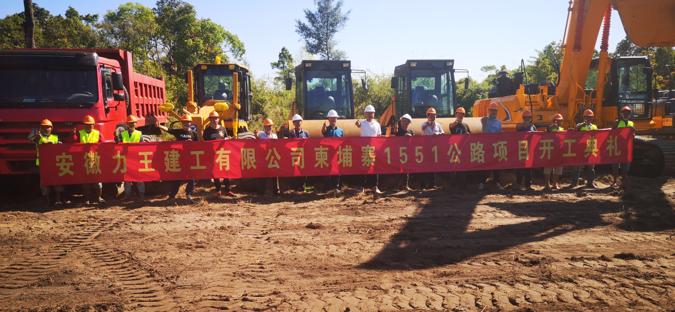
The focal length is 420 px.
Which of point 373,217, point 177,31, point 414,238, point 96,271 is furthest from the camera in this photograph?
point 177,31

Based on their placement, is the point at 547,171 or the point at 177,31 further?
the point at 177,31

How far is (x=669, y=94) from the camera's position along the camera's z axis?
11.3m

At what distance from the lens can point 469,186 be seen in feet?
32.4

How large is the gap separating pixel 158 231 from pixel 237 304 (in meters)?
3.16

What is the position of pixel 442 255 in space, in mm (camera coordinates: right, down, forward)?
(1376, 1296, 5492)

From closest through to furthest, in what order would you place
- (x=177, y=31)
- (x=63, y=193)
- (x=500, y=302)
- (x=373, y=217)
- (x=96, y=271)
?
1. (x=500, y=302)
2. (x=96, y=271)
3. (x=373, y=217)
4. (x=63, y=193)
5. (x=177, y=31)

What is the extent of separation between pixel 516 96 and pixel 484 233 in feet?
23.3

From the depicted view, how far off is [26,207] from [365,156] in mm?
6896

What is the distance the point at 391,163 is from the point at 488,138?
7.53 ft

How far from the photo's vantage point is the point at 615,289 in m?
4.43

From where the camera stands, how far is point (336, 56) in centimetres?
3734

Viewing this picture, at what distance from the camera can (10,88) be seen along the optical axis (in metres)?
8.30

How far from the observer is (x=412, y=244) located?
5.92 meters

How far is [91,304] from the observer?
13.6ft

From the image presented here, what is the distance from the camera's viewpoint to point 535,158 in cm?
959

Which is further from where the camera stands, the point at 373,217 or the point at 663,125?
the point at 663,125

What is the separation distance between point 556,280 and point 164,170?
7.16 m

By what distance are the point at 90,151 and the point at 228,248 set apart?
435 centimetres

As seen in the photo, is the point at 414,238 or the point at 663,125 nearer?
the point at 414,238

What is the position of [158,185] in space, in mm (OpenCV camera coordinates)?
(-3993, 652, 9398)

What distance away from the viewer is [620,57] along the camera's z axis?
11.6 metres

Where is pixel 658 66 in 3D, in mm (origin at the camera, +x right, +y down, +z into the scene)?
(19741, -5520, 25906)
